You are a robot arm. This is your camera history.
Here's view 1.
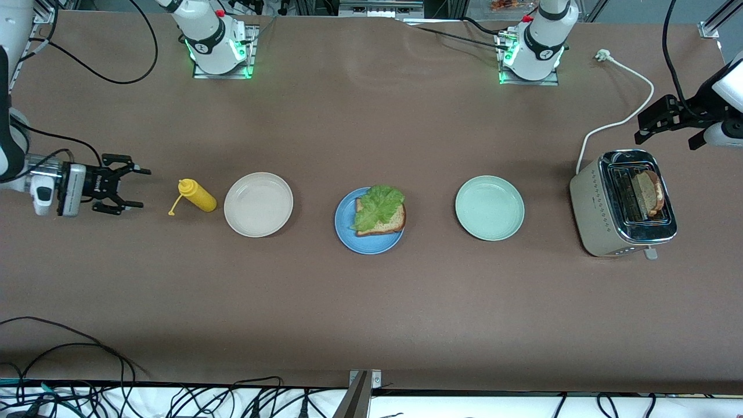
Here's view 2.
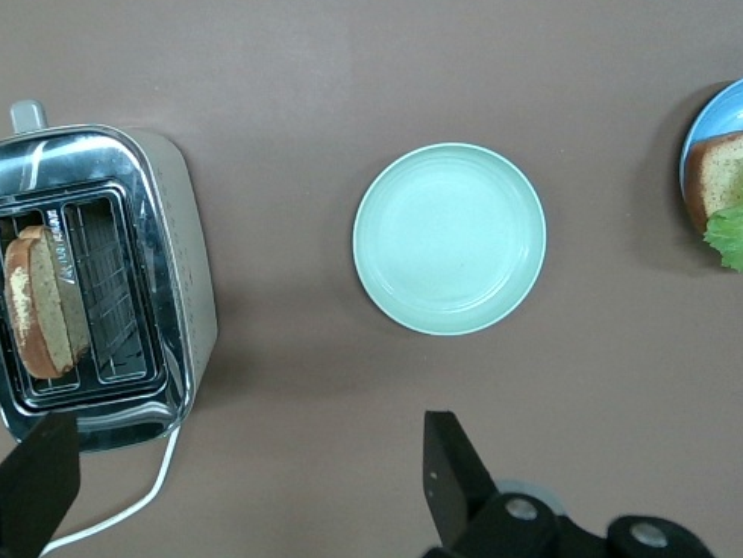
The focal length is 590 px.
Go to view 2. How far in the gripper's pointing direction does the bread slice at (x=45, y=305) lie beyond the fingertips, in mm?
Ignoring sideways offset, the bread slice at (x=45, y=305) is ahead of the fingertips along the gripper's pointing direction by 237 millimeters.
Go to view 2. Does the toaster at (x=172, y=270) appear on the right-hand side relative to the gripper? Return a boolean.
false
